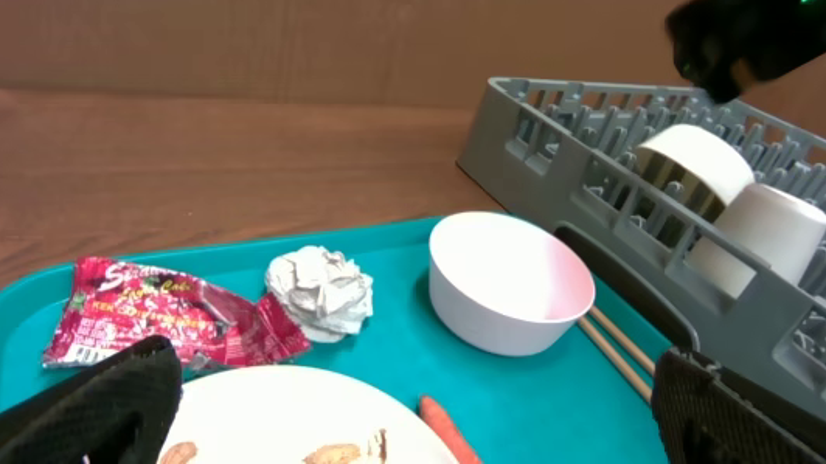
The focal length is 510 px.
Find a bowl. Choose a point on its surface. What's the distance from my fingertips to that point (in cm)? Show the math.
Where the fingertips would meet: pixel (412, 364), depth ≈ 9.5 cm
Bowl: pixel (511, 280), depth ≈ 37.6 cm
Ahead = object depth - fingertip depth = 37.6 - 9.5 = 28.1 cm
Right of the fingertips ≈ 7.1 cm
Down from the fingertips ≈ 3.6 cm
Distance = √(ahead² + right² + down²) = √(28.1² + 7.1² + 3.6²) = 29.2 cm
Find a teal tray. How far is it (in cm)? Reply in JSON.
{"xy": [545, 408], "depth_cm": 31.1}
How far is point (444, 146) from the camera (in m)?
0.623
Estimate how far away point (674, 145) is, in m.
0.486
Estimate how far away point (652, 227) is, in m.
0.404
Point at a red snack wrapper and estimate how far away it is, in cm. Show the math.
Location: (134, 301)
Edge pixels: (64, 312), (285, 314)
Apparent span = √((285 - 64)² + (314 - 312)²) = 221 px
True span ≈ 11.2 cm
Depth = focal length · true span / apparent span = 510 · 11.2 / 221 = 25.8 cm
